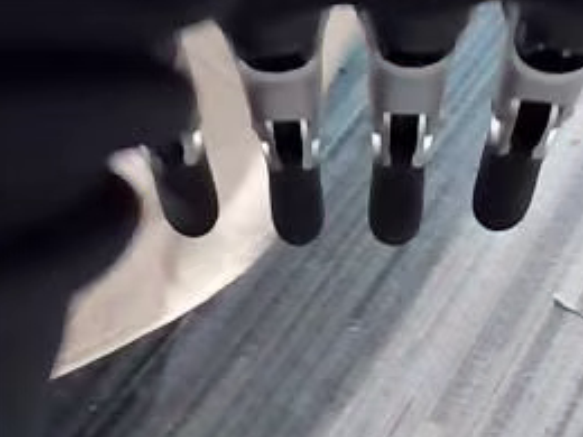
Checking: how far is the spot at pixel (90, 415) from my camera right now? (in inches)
Maybe 22.6 in.
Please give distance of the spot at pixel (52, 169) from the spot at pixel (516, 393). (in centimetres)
Straight line: 53.5 cm.
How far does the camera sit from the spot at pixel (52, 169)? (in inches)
Its depth is about 2.6 in.
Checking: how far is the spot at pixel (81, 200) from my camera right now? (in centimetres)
Its depth is about 6.9 cm.
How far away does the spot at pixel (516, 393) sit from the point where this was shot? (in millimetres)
About 540 mm from the camera.
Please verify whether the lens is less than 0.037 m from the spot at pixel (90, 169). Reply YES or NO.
NO
